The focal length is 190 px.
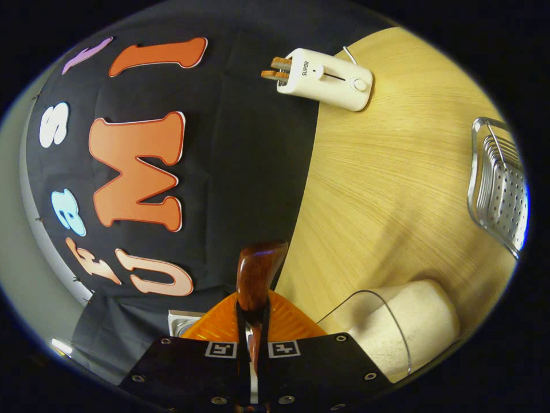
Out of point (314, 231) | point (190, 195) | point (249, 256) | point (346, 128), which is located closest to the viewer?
point (249, 256)

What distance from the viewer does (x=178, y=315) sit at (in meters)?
0.343

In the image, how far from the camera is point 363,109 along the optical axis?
31.4 cm

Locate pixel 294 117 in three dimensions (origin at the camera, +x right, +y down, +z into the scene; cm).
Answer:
(6.2, -28.3, 46.4)

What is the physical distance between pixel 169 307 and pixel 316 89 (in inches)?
39.95

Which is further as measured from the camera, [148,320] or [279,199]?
[148,320]

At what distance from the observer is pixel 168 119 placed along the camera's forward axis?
1.159 ft

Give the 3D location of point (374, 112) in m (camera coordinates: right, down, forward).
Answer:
(0.210, -0.213, 0.283)

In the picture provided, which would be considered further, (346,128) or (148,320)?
(148,320)

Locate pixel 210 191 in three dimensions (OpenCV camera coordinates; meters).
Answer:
(-0.176, -0.048, 0.479)

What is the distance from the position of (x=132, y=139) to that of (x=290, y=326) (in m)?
0.537

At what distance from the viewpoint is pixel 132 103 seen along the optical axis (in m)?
0.296

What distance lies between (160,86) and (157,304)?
0.969m

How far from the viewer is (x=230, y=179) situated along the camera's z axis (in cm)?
48.2

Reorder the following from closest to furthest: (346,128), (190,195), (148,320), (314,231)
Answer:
(346,128)
(190,195)
(314,231)
(148,320)

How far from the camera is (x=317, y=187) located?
51.7 centimetres

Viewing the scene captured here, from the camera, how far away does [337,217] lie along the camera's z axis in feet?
1.415

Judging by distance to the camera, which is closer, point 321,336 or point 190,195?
point 321,336

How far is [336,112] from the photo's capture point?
413 millimetres

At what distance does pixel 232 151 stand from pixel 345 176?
11.50 inches

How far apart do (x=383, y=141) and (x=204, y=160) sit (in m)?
0.418

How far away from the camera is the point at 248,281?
0.097 metres

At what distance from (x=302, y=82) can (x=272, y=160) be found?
0.904 ft
